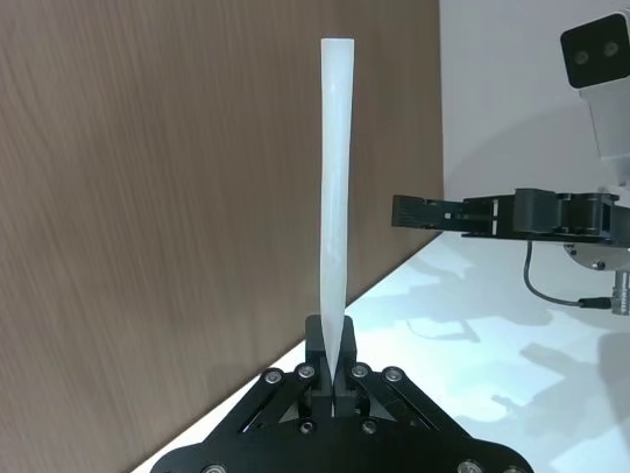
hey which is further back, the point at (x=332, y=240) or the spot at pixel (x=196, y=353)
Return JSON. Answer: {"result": "spot at pixel (x=196, y=353)"}
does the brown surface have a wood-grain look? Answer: Yes, it has a visible wood-grain pattern.
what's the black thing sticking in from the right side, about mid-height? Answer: another robot's black gripper
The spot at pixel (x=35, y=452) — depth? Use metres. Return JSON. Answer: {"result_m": 0.361}
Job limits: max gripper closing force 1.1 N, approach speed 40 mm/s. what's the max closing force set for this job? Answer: 1.1 N
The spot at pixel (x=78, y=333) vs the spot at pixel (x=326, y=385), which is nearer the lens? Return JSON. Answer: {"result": "spot at pixel (x=326, y=385)"}
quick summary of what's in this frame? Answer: A wrist camera view of a black gripper with a long white strip between its fingers, over a wood-grain panel and a white surface, with another robot arm at the right.
